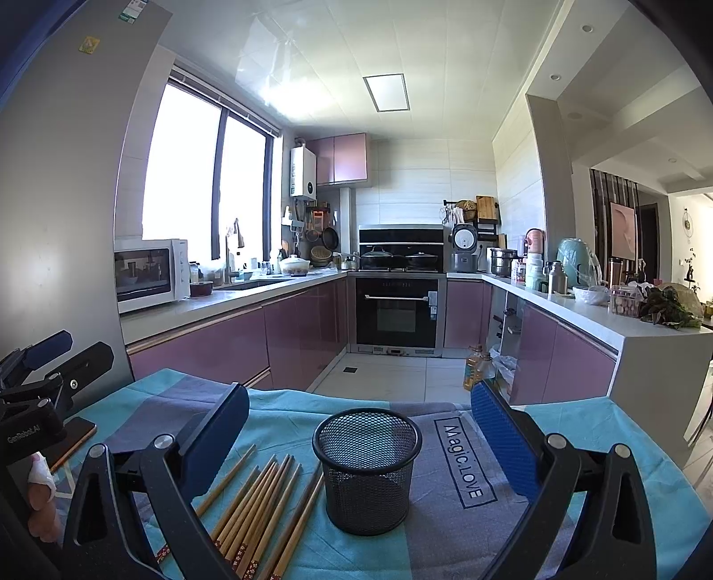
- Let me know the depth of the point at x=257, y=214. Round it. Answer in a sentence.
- Along the camera's viewing axis, the point at x=257, y=214 is 89in out.
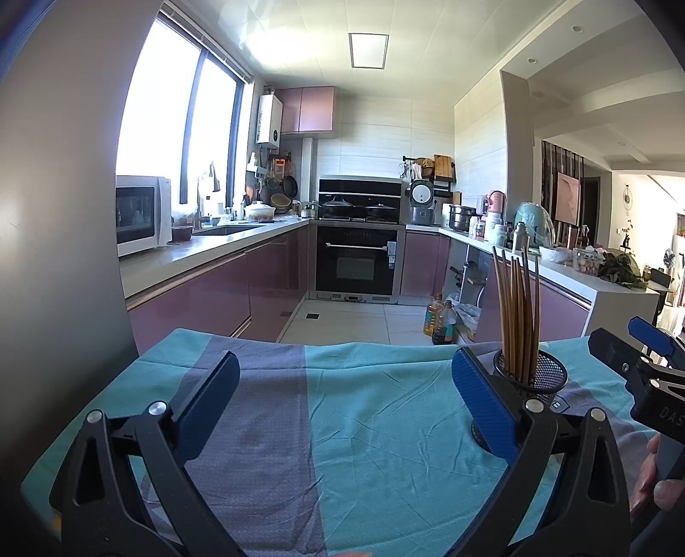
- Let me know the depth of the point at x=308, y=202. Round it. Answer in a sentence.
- Along the camera's viewing axis, the point at x=308, y=202 is 106in out.
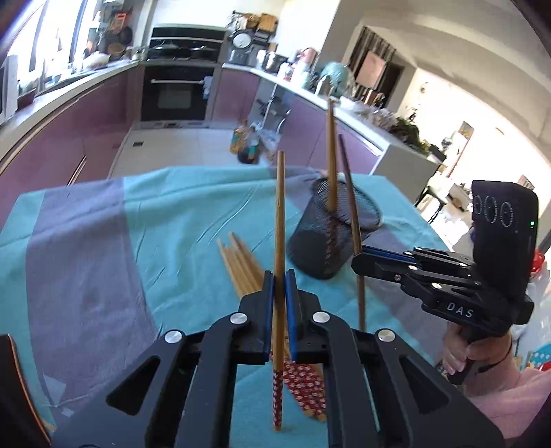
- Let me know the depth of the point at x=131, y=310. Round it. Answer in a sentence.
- Along the camera's viewing axis, the point at x=131, y=310 is 6in out.
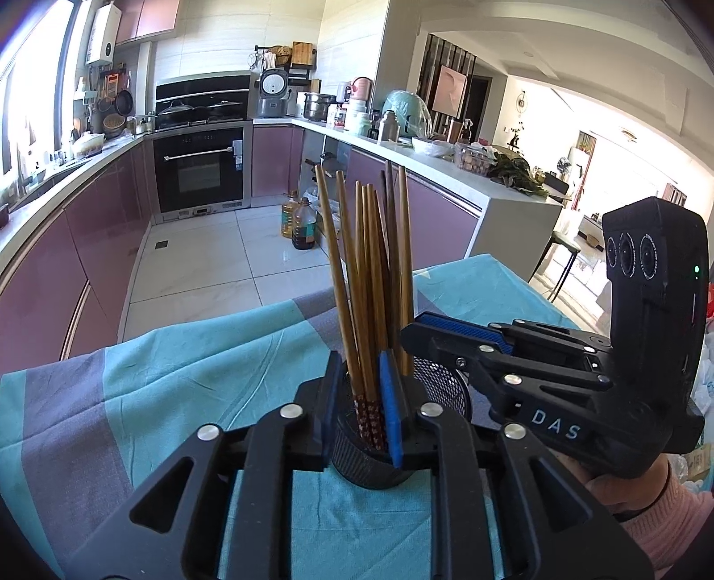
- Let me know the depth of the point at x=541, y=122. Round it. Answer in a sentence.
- Along the camera's viewing axis, the point at x=541, y=122 is 134in out.
